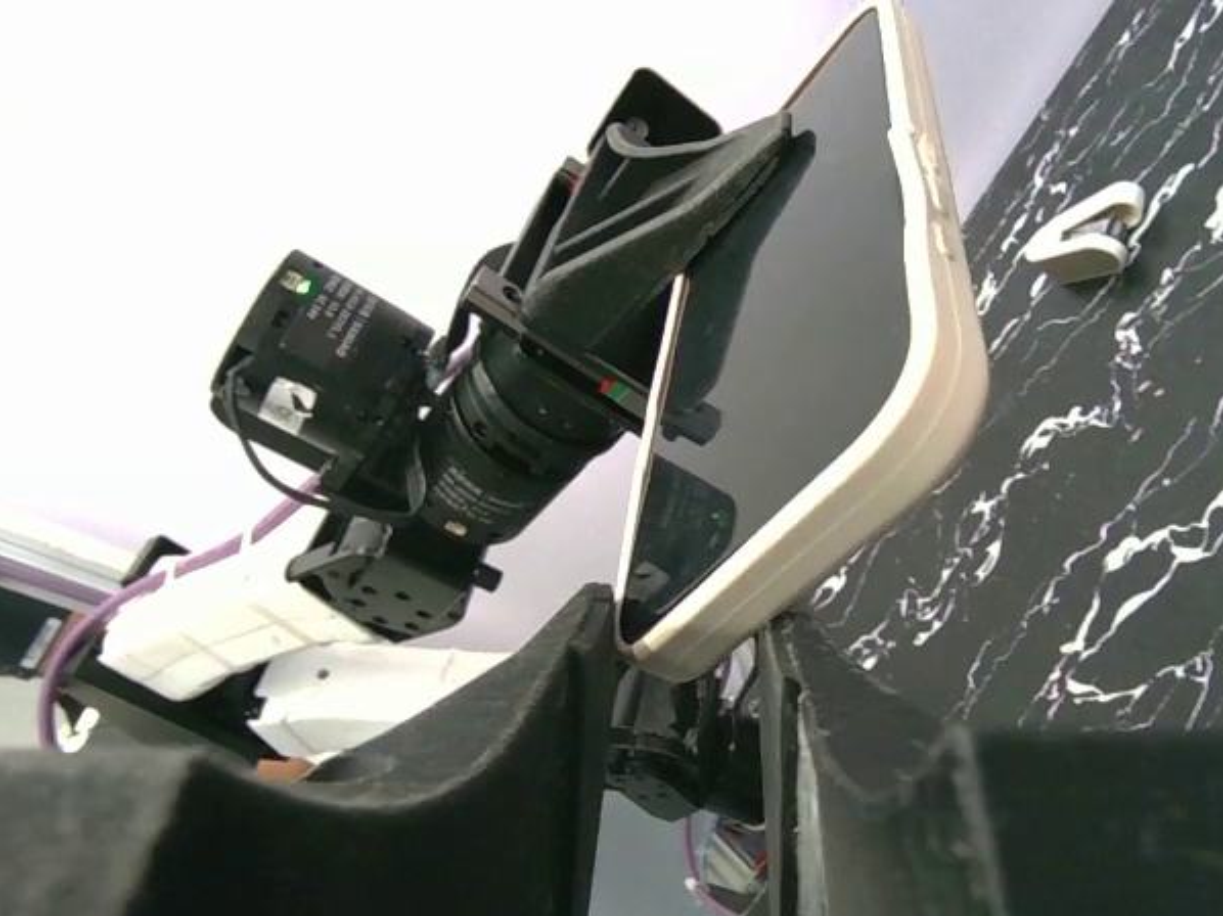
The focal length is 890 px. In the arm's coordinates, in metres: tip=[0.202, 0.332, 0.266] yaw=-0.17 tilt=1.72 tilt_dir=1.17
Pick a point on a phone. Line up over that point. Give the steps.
Phone: at (825, 342)
Going straight down, the gripper lands at: (687, 604)
Gap right in the picture ≈ 0.050 m
Gap up in the picture ≈ 0.005 m
Picture right, in the arm's axes = (cos(yaw), sin(yaw)) = (cos(-0.17), sin(-0.17)) = (0.986, -0.169)
Picture up, in the arm's axes = (-sin(yaw), cos(yaw)) = (0.169, 0.986)
Move = gap right * picture right + gap up * picture up = 0.050 * (0.986, -0.169) + 0.005 * (0.169, 0.986) = (0.050, -0.004) m
New position = tip + move = (0.202, 0.332) + (0.050, -0.004) = (0.252, 0.328) m
Distance to move = sqrt(0.050^2 + (-0.004)^2) = 0.050 m
Lined up before moving (within 0.02 m)? 0.050 >= 0.02, so no
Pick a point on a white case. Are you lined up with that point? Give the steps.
White case: at (902, 454)
Going straight down, the gripper lands at: (687, 604)
Gap right in the picture ≈ 0.053 m
Gap up in the picture ≈ -0.026 m, ignoring height (the point only appears above the landing spot because of the viewpoint)
Picture right, in the arm's axes = (cos(yaw), sin(yaw)) = (cos(-0.17), sin(-0.17)) = (0.986, -0.169)
Picture up, in the arm's axes = (-sin(yaw), cos(yaw)) = (0.169, 0.986)
Move = gap right * picture right + gap up * picture up = 0.053 * (0.986, -0.169) + (-0.026) * (0.169, 0.986) = (0.048, -0.035) m
New position = tip + move = (0.202, 0.332) + (0.048, -0.035) = (0.250, 0.297) m
Distance to move = sqrt(0.048^2 + (-0.035)^2) = 0.059 m
Lined up (within 0.02 m)? 0.059 >= 0.02, so no
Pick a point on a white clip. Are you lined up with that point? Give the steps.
White clip: at (1078, 250)
Going straight down, the gripper lands at: (687, 604)
Gap right in the picture ≈ 0.060 m
Gap up in the picture ≈ 0.372 m
Picture right, in the arm's axes = (cos(yaw), sin(yaw)) = (cos(-0.17), sin(-0.17)) = (0.986, -0.169)
Picture up, in the arm's axes = (-sin(yaw), cos(yaw)) = (0.169, 0.986)
Move = gap right * picture right + gap up * picture up = 0.060 * (0.986, -0.169) + 0.372 * (0.169, 0.986) = (0.122, 0.357) m
New position = tip + move = (0.202, 0.332) + (0.122, 0.357) = (0.324, 0.689) m
Distance to move = sqrt(0.122^2 + 0.357^2) = 0.377 m
Lined up (within 0.02 m)? 0.377 >= 0.02, so no
